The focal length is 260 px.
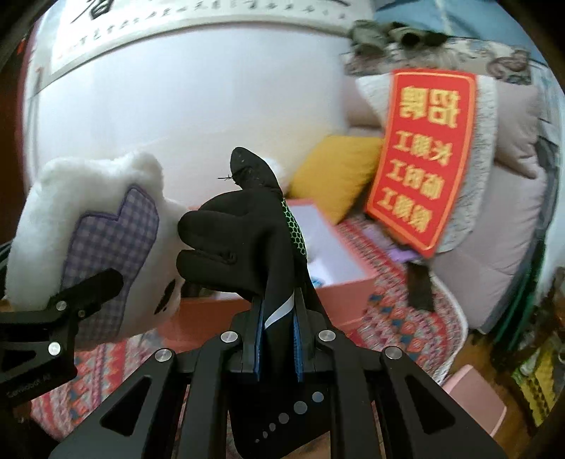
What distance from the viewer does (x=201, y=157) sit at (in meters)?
0.89

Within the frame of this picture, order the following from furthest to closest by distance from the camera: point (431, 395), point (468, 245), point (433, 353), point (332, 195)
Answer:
point (332, 195) → point (468, 245) → point (433, 353) → point (431, 395)

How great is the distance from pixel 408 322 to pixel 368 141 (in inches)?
24.19

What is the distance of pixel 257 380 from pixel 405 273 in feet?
1.92

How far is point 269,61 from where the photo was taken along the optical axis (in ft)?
2.56

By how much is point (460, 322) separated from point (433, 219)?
0.26 metres

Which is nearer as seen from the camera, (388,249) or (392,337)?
(392,337)

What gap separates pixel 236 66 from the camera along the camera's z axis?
29.89 inches

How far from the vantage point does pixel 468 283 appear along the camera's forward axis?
0.49m

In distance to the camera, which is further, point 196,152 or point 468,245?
point 196,152

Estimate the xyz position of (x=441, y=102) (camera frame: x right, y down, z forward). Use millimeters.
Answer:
(392, -361, 443)

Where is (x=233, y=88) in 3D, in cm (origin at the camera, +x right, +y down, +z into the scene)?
(-19.6, -61.2, 80.0)

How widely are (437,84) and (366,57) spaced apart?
0.40m

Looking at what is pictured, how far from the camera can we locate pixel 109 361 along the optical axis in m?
0.31

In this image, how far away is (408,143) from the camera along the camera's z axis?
58.6 cm

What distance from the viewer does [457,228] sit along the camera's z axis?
19.65 inches

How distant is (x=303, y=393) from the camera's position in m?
0.08

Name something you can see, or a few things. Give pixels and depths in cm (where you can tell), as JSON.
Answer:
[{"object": "open pink box", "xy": [339, 279]}, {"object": "patterned rug", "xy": [406, 318], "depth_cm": 43.7}, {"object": "black glove", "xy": [244, 244], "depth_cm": 10.7}]
